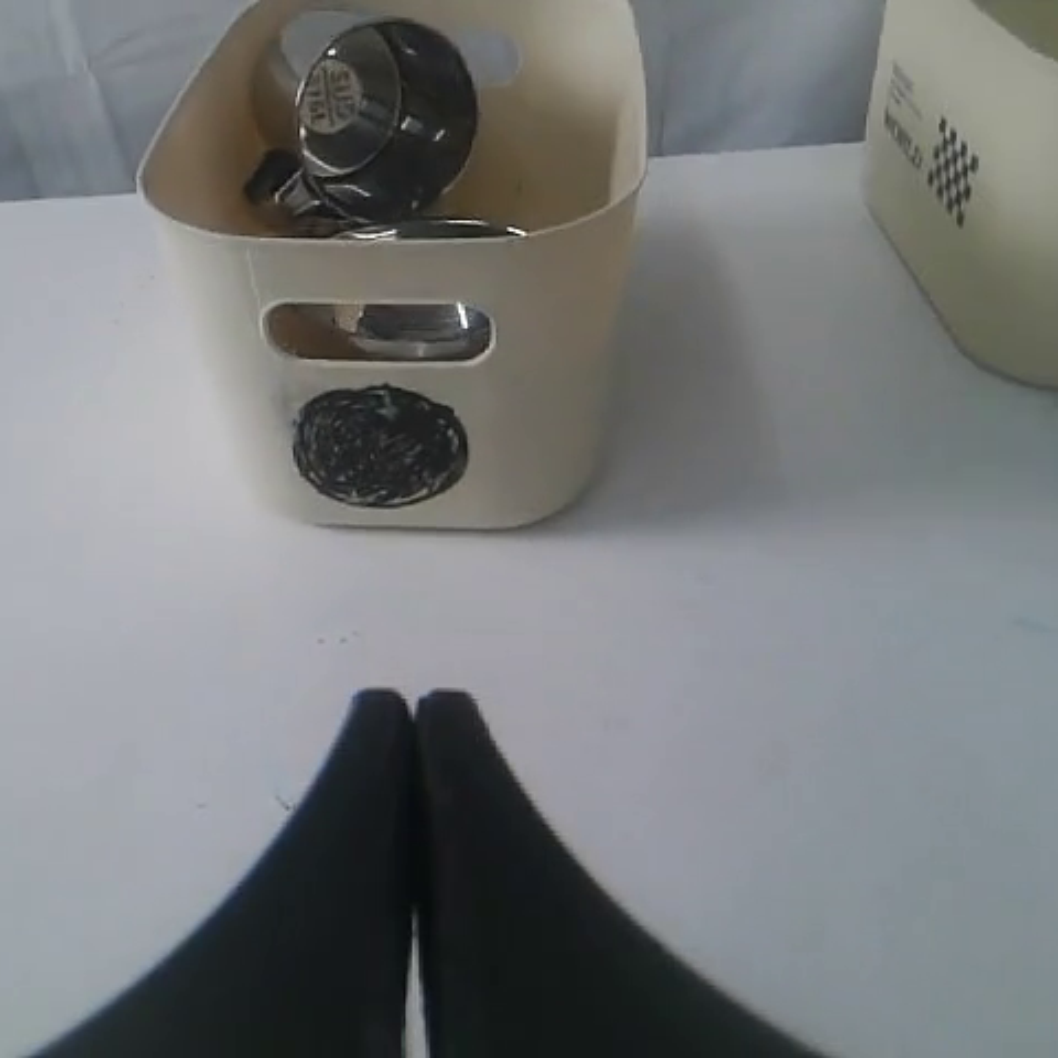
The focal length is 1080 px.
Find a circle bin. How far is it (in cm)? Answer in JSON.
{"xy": [486, 441], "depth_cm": 39.9}
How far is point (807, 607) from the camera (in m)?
0.402
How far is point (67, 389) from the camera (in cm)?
53.9
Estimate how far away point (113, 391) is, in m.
0.535
